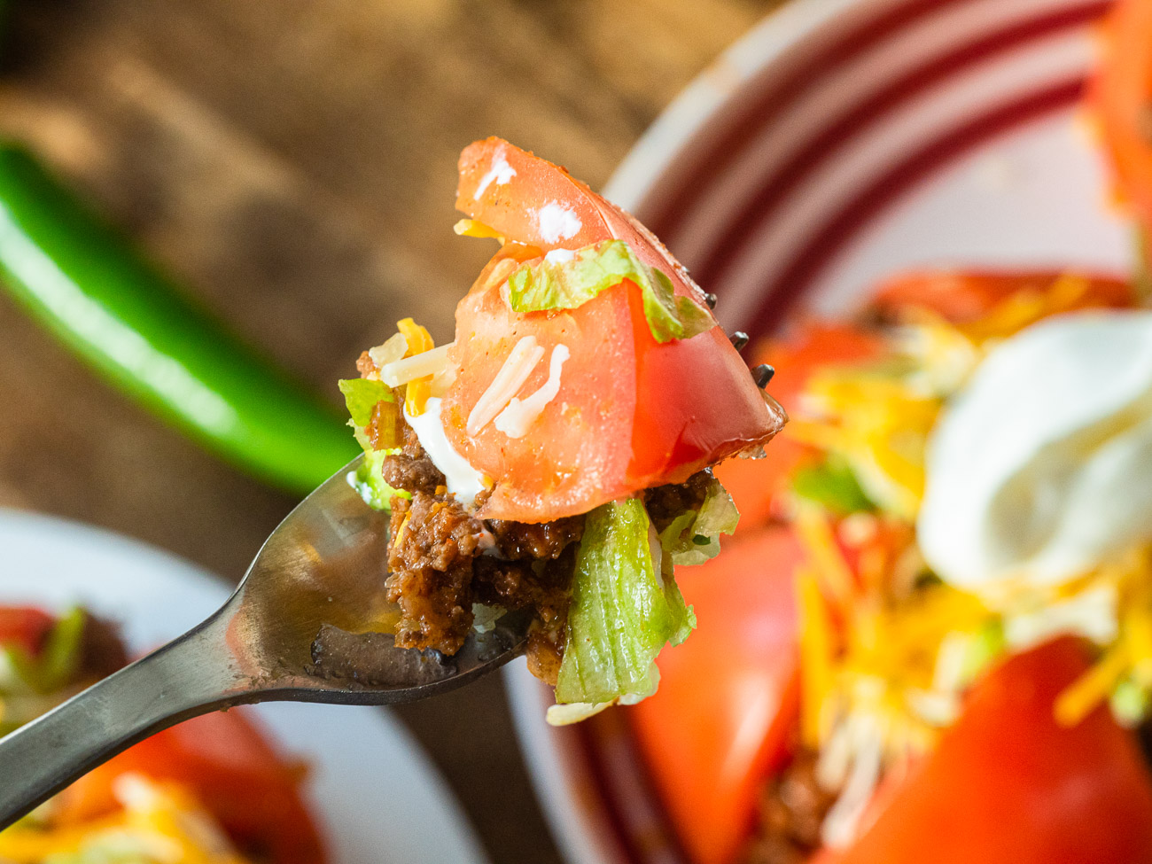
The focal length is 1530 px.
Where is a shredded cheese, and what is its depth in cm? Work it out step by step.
Location: (505, 384)
Endpoints: (468, 433), (534, 337)
Apparent size = √((534 − 468)² + (433 − 337)²) = 116 px
Real size ≈ 1.3 cm
Distance from the camera = focal length × real size / apparent size = 1530 × 1.3 / 116 = 17.1 cm
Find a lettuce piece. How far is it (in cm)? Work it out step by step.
Location: (618, 610)
Endpoints: (607, 702), (634, 499)
Apparent size = √((634 − 607)² + (702 − 499)²) = 205 px
Real size ≈ 2.3 cm
Distance from the camera = focal length × real size / apparent size = 1530 × 2.3 / 205 = 17.2 cm
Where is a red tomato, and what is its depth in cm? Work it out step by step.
Location: (605, 367)
Endpoints: (477, 142), (653, 484)
Apparent size = √((653 − 477)² + (484 − 142)²) = 385 px
Real size ≈ 4.2 cm
Distance from the camera = focal length × real size / apparent size = 1530 × 4.2 / 385 = 16.7 cm
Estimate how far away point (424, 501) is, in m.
0.179
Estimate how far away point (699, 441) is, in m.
0.165
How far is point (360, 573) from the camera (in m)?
0.191
